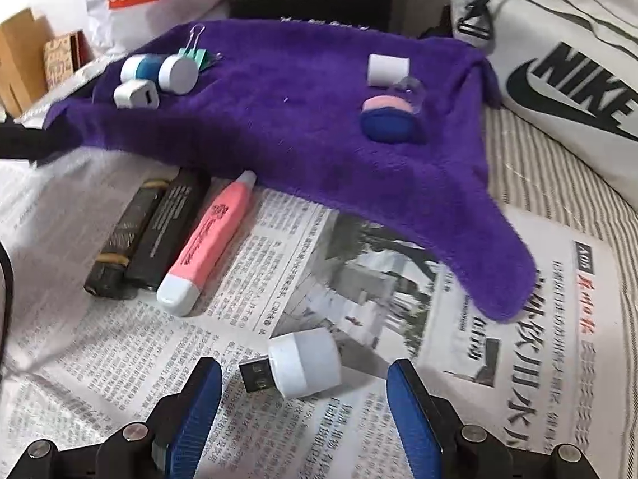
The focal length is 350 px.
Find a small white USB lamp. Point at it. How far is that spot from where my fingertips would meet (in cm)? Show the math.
Where the fingertips would meet: pixel (307, 371), depth ~ 12.9 cm
Small white USB lamp: pixel (298, 364), depth ~ 11.1 cm
Ahead = object depth - fingertip depth = 11.1 - 12.9 = -1.8 cm
Right of the fingertips ~ -0.3 cm
Down from the fingertips ~ -0.8 cm
Total distance = sqrt(ahead**2 + right**2 + down**2) = sqrt((-1.8)**2 + (-0.3)**2 + (-0.8)**2) = 2.0 cm
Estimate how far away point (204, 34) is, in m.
0.31
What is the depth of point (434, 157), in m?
0.19
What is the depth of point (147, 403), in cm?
12.1
